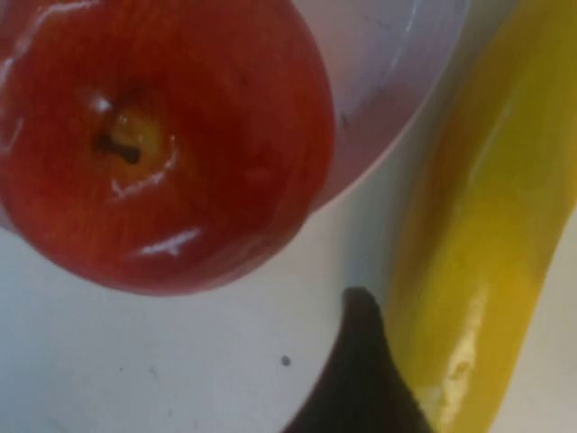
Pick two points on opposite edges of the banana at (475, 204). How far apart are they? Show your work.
Physical span ≈ 4.1 cm
Edge pixels: (418, 183), (560, 236)
Apparent span = sqrt((560 - 418)^2 + (236 - 183)^2) = 152 px
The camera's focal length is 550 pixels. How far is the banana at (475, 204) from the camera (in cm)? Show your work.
Depth = focal length * physical span / apparent span = 550 * 4.1 / 152 = 14.8 cm
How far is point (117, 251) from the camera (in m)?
0.139
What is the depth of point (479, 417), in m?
0.155
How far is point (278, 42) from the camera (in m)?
0.135
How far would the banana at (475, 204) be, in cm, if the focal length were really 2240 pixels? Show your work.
Depth = focal length * physical span / apparent span = 2240 * 4.1 / 152 = 60.4 cm
